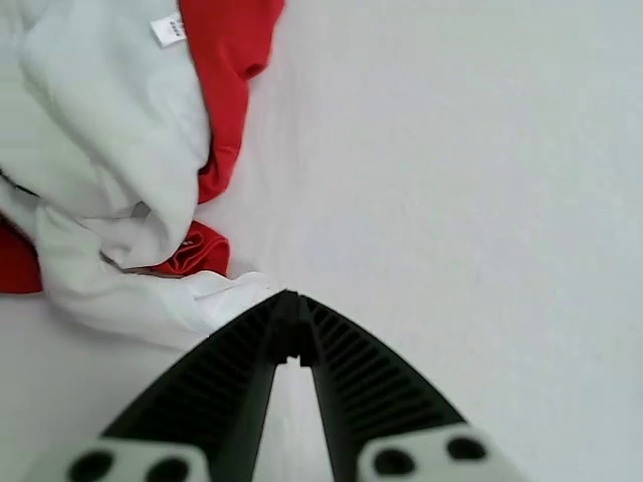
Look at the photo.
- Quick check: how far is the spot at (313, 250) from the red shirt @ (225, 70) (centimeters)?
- Around 10.9cm.
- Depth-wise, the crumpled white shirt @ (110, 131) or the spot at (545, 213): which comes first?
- The crumpled white shirt @ (110, 131).
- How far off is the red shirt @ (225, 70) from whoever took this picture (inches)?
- Around 9.1in.
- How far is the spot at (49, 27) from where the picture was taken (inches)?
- Around 8.9in.
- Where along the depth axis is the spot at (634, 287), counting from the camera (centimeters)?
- Around 24.7cm.
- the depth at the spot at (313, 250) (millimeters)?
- Around 267mm.
